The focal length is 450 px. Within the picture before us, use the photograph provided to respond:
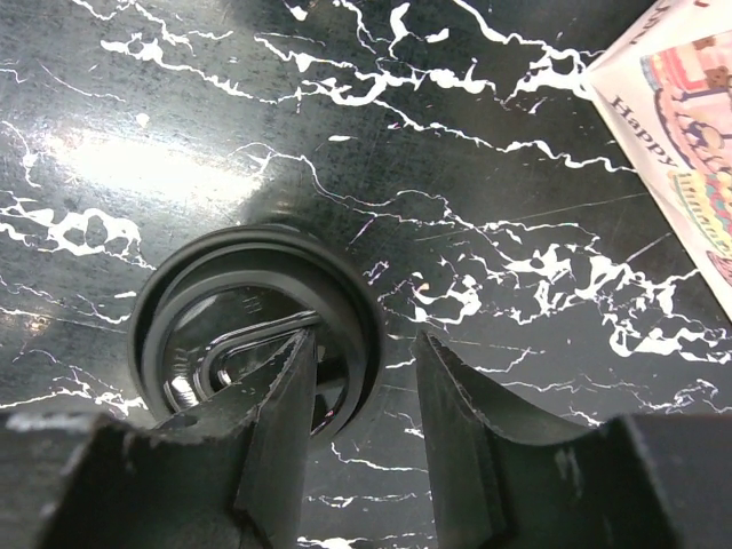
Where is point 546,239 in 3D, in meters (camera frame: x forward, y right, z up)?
(0.258, 0.102, 0.023)

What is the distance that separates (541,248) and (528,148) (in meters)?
0.058

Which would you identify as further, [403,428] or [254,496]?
[403,428]

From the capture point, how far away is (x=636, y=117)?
0.214m

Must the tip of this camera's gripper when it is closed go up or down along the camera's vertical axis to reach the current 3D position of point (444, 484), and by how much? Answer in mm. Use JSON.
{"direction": "down", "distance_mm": 24}

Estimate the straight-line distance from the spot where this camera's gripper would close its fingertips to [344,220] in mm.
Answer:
106

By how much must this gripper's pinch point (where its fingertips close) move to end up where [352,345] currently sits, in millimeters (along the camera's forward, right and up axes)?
(-5, -4, -2)

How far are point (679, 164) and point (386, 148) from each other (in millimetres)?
142

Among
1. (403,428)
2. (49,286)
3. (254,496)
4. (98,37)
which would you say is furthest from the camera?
(403,428)

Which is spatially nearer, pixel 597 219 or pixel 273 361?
pixel 273 361

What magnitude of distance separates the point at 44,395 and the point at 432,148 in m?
0.255

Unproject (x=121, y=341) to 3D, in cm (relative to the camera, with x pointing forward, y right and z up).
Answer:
(24.6, -13.8, -3.4)

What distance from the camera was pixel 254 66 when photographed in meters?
0.215

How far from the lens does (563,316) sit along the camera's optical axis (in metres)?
0.274

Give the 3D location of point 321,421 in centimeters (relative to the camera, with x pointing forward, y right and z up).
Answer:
(15.4, -1.7, -4.9)

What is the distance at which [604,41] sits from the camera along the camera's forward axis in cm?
23.0

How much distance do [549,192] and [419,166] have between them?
0.251ft

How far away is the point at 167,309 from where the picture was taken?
13.6 centimetres

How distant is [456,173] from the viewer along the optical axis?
24.1 cm

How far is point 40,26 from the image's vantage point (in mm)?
200

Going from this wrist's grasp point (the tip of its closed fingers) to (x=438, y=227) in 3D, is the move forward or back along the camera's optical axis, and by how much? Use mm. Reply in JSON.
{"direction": "forward", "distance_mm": 99}

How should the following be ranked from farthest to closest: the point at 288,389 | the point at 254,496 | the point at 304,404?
the point at 304,404 → the point at 288,389 → the point at 254,496

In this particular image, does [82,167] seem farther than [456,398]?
Yes

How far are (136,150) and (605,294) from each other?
0.902 feet

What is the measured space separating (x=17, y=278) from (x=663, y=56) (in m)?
0.318

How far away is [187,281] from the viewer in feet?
0.455

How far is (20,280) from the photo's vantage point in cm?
23.0
